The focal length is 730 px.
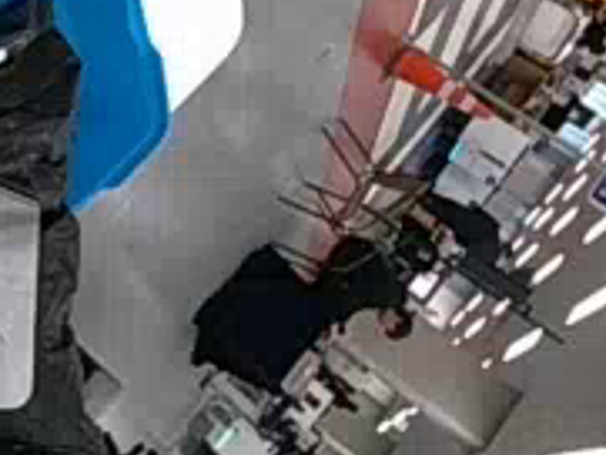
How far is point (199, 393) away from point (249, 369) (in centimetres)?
205.8

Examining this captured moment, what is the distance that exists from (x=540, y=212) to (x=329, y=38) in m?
6.888

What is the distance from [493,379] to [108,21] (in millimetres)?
7766

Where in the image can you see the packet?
(1, 349)

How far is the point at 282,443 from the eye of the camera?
291.70 inches

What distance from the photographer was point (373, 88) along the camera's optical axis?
520.5 centimetres

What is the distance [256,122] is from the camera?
361.1cm

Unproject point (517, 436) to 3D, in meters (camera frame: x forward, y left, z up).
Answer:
(6.957, -1.863, -1.847)

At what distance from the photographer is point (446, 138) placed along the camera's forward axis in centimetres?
830.6

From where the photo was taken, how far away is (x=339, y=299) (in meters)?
5.064

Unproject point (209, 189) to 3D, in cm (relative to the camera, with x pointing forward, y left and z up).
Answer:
(364.9, 48.3, 19.7)

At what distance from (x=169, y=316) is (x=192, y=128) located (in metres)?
1.944

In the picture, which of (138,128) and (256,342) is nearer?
(138,128)

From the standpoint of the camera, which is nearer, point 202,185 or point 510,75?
point 202,185

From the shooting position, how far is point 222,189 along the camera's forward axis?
12.661 feet

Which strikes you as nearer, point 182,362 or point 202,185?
point 202,185

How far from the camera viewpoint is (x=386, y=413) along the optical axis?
8955 mm

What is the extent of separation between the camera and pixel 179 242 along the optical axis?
150.74 inches
